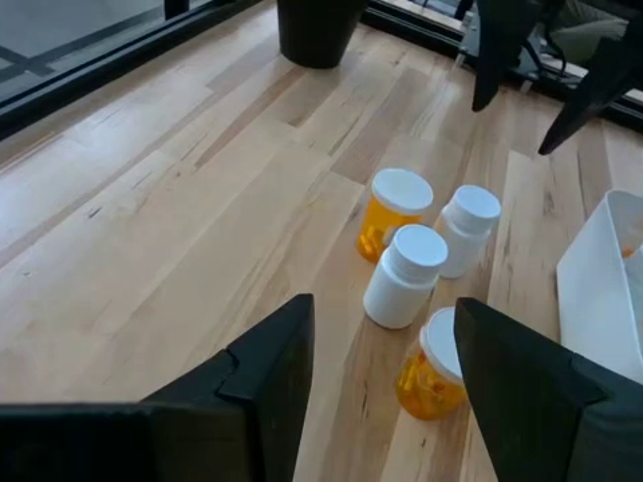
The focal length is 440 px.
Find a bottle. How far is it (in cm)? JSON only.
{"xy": [403, 280], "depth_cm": 27.6}
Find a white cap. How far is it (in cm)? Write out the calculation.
Pixel: (403, 193)
Endpoints: (374, 179), (430, 202)
Apparent size = √((430 - 374)² + (202 - 179)²) = 61 px
Real size ≈ 4.4 cm
Distance from the camera = focal length × real size / apparent size = 440 × 4.4 / 61 = 31.7 cm
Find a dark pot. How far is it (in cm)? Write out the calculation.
Pixel: (316, 20)
Endpoints: (280, 34), (351, 34)
Apparent size = 351 - 280 = 71 px
Real size ≈ 8.7 cm
Distance from the camera = focal length × real size / apparent size = 440 × 8.7 / 71 = 53.9 cm
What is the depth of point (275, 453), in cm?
7.2
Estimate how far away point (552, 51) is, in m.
0.70
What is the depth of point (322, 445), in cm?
24.4
